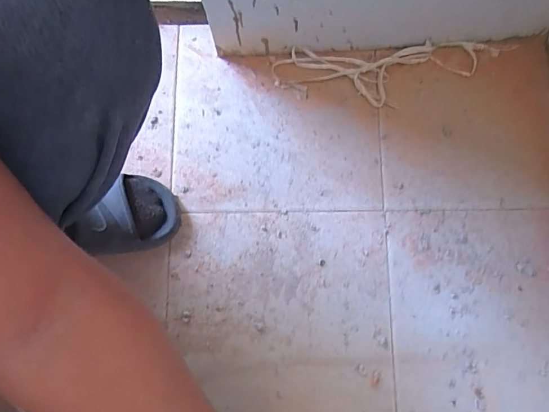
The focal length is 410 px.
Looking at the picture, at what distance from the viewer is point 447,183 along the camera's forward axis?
1.881ft

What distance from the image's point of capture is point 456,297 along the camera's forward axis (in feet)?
1.77

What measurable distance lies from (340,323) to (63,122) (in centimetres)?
43.1

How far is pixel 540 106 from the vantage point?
23.11 inches

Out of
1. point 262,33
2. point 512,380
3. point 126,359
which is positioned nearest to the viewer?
point 126,359

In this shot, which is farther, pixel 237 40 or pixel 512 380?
pixel 237 40

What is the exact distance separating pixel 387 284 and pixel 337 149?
0.670 feet

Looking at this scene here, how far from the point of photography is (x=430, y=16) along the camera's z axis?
1.846ft

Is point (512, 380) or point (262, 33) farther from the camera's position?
point (262, 33)

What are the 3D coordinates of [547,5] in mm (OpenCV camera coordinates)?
(369, -270, 545)

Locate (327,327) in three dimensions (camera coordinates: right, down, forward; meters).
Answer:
(0.072, 0.163, 0.539)

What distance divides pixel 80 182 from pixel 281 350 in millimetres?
378

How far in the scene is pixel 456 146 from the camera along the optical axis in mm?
585

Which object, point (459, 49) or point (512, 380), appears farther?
point (459, 49)

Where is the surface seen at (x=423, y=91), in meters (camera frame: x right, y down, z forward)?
(0.225, -0.174, 0.613)

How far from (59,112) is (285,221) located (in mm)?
392

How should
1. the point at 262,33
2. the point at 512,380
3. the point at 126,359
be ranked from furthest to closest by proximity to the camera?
the point at 262,33 > the point at 512,380 > the point at 126,359

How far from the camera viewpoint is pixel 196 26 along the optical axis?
665 mm

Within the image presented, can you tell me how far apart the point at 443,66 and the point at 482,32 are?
0.228 feet

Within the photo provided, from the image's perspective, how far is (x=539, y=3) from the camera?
1.772 ft

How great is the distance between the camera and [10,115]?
200mm

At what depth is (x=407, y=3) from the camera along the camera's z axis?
53.4cm
